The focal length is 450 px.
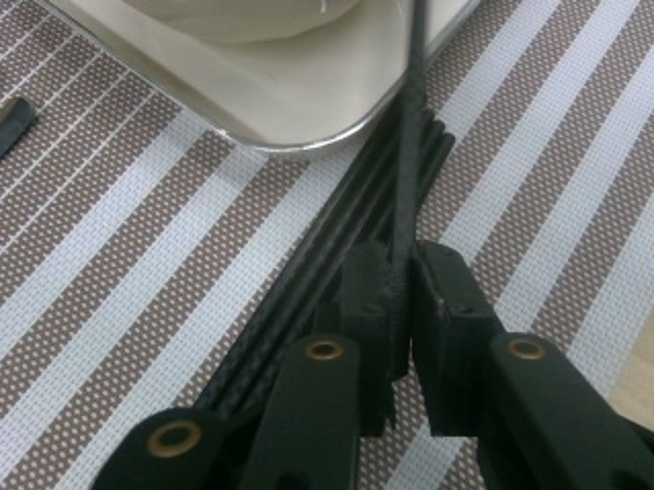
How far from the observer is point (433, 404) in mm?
75

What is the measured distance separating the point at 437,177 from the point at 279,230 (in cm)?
5.1

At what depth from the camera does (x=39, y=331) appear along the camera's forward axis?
0.128 meters

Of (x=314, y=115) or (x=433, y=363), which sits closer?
(x=433, y=363)

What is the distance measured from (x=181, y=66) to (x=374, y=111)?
0.078 metres

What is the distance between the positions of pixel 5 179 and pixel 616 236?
0.611 ft

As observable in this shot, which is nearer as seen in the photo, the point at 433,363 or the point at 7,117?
the point at 433,363

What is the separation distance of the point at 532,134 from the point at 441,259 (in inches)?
3.04

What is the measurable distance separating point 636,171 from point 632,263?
0.031 meters

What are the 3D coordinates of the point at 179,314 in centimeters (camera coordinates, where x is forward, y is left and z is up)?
(12.7, 4.1, -1.9)

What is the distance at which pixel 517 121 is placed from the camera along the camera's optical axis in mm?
140

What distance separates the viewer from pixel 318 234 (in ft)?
0.421

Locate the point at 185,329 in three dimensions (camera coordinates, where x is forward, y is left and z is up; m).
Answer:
(0.126, 0.039, -0.023)

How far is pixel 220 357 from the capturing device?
0.403ft

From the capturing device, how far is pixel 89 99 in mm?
149

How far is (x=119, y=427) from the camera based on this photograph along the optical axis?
0.390ft

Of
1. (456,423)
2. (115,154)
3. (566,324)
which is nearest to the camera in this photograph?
(456,423)

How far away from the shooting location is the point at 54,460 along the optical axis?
118mm

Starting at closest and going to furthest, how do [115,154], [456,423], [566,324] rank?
[456,423] → [566,324] → [115,154]

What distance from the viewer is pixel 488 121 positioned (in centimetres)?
14.0

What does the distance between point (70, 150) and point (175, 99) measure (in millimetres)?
44

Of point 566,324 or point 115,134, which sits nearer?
point 566,324

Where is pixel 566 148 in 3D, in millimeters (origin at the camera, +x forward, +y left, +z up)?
(136, -76, 31)
